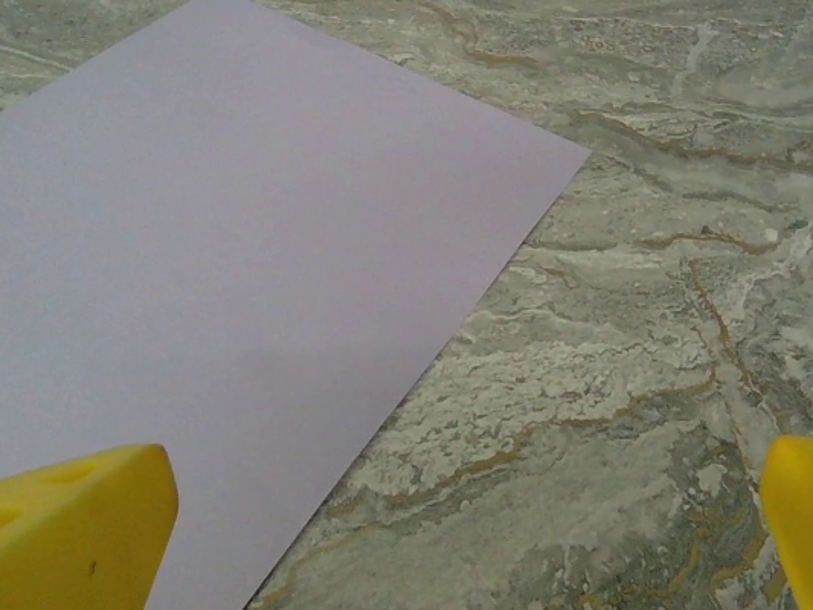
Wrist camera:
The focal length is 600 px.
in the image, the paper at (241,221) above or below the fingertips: above
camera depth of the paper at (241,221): 7.7 in
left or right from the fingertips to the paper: left
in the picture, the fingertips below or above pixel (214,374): below
